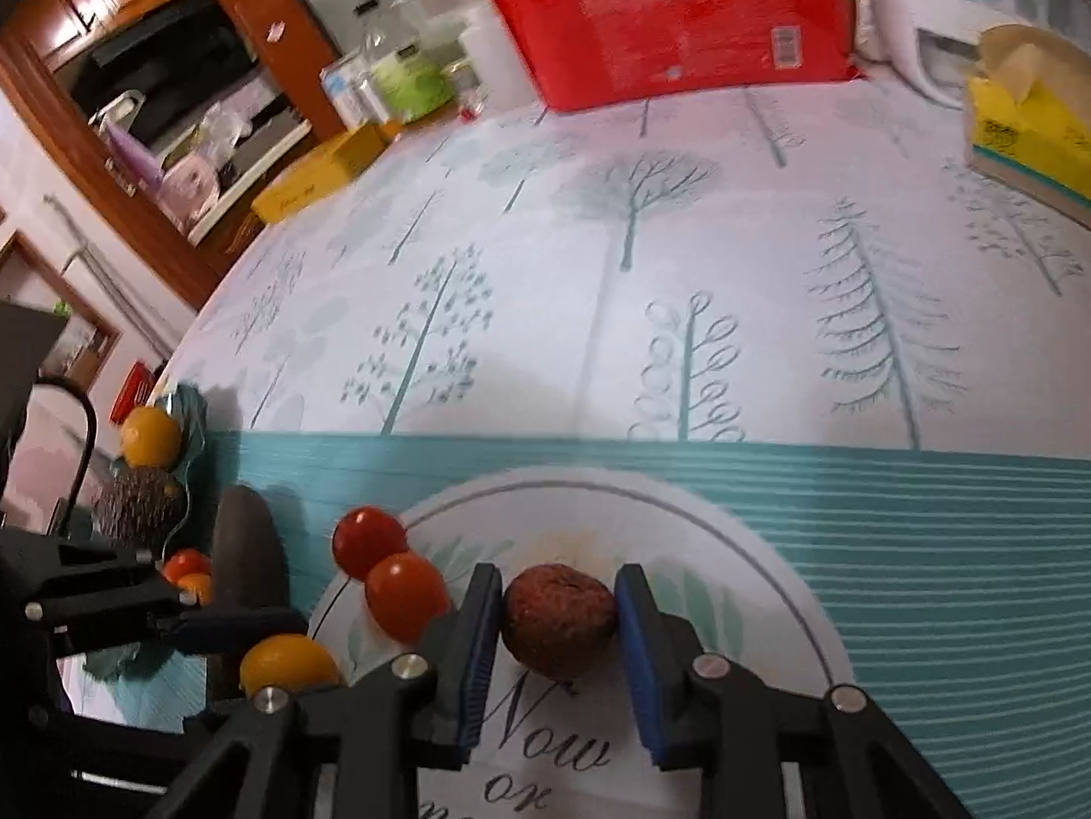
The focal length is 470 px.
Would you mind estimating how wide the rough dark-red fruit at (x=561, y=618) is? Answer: Approximately 1.1 inches
